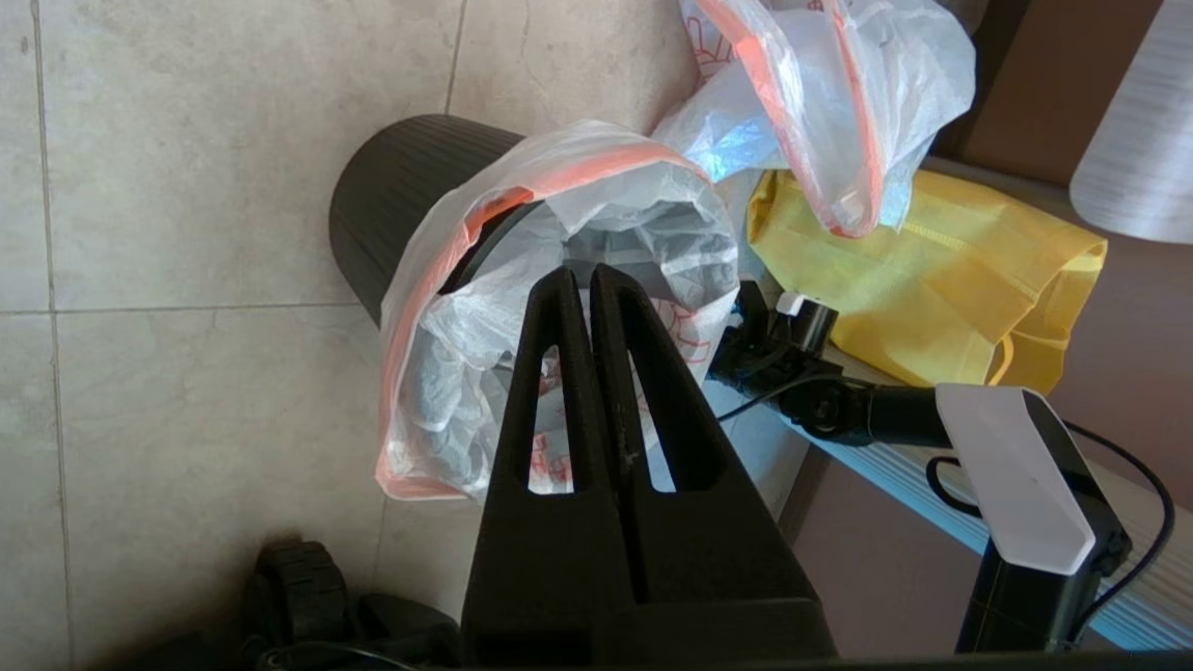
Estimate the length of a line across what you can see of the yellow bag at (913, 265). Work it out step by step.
True size ≈ 23.6 cm
Edges: (876, 366), (947, 176)
Apparent size = sqrt((947 - 876)^2 + (366 - 176)^2) = 203 px
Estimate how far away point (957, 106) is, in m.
0.58
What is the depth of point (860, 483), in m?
1.18
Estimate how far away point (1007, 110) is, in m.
0.84
